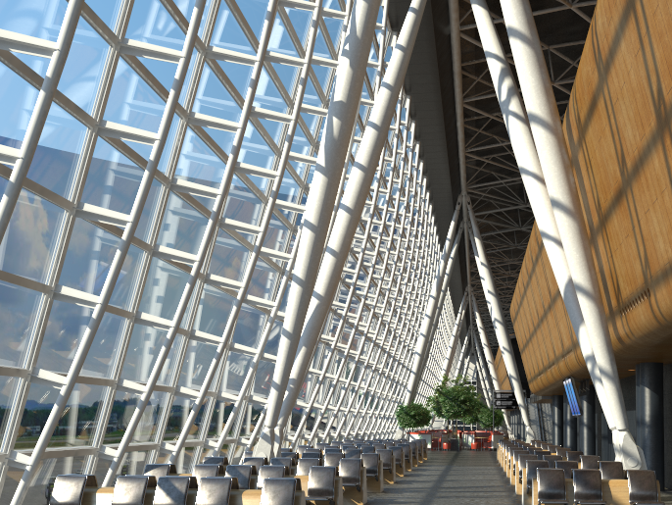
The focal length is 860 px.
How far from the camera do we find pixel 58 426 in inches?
487

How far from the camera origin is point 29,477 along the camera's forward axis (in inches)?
430

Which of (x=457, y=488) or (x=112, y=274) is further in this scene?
(x=457, y=488)

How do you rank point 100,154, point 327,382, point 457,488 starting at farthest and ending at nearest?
point 327,382 → point 457,488 → point 100,154

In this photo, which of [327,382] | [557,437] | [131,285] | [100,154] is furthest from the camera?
[557,437]

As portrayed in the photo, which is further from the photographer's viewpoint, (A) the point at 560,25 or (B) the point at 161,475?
(A) the point at 560,25

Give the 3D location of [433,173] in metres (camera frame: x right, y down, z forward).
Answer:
(4.90, -3.91, 44.12)

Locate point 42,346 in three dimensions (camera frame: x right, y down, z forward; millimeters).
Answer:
(-3898, 1255, 11537)

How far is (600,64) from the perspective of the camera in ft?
44.8

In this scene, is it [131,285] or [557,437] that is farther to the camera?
[557,437]

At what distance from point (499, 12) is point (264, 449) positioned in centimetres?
2177

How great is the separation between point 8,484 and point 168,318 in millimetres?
4898

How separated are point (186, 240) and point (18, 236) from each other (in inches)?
209

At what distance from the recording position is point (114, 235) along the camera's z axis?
12939 millimetres

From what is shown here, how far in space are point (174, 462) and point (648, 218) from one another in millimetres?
9502

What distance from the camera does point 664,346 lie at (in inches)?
635

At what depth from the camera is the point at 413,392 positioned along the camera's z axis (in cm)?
5157

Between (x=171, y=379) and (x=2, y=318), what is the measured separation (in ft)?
20.3

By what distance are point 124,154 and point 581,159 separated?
28.6 ft

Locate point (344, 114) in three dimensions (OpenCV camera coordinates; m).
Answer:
(0.17, -2.70, 17.65)

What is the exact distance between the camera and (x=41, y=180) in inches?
425

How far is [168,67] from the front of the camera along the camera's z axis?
1360 cm

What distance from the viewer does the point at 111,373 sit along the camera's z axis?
13.7 meters
